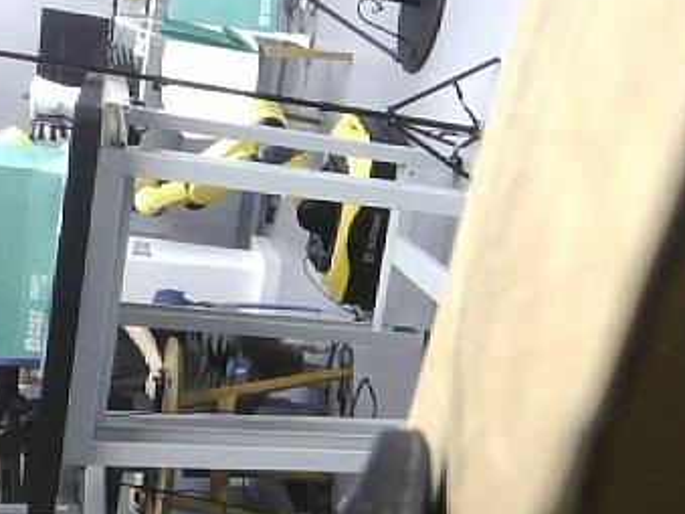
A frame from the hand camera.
Q: How far is the surface at column 314, row 71 from me, looking through this camera, in centimeters? Write numbers in words.
A: four hundred sixty-seven centimetres
Q: Are the camera and the surface at column 199, row 318 separated by more than 160 centimetres? True or false?
A: true
Q: Where along the depth axis is the surface at column 348, row 266, counting from the camera, in centimeters? Write numbers in words.
A: three hundred forty-five centimetres
Q: What's the z-distance of the surface at column 388, row 61 from the camera, in centimeters? Write numbers in words.
A: three hundred seventy-five centimetres
Q: Farther one, the surface at column 423, row 164 or the surface at column 138, row 375?
A: the surface at column 138, row 375
Q: depth of the surface at column 342, row 146
Use centimeters. Write numbers in words.
A: two hundred ninety centimetres
